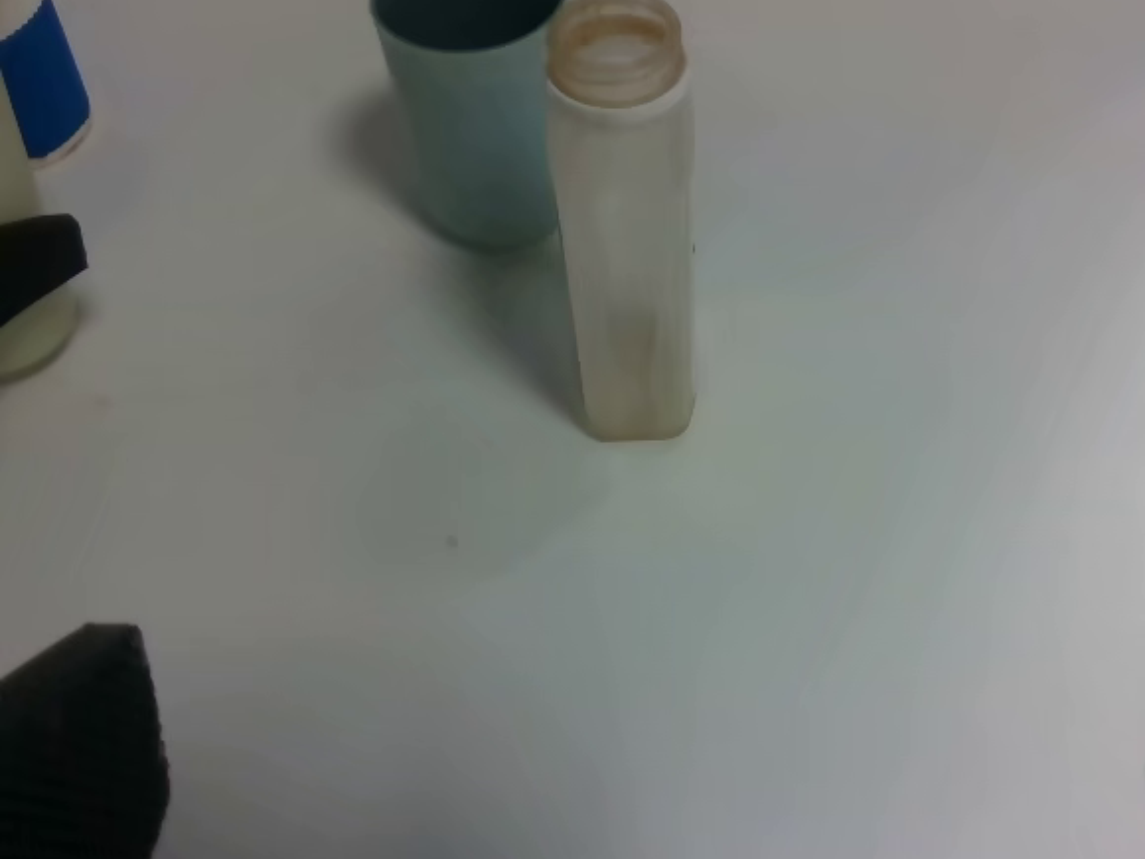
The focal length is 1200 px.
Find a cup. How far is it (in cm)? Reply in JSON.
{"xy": [462, 18], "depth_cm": 45.3}
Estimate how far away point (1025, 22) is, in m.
0.559
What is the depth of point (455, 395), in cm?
42.3
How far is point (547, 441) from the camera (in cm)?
41.1
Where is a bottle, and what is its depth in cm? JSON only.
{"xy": [620, 107], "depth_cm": 30.6}
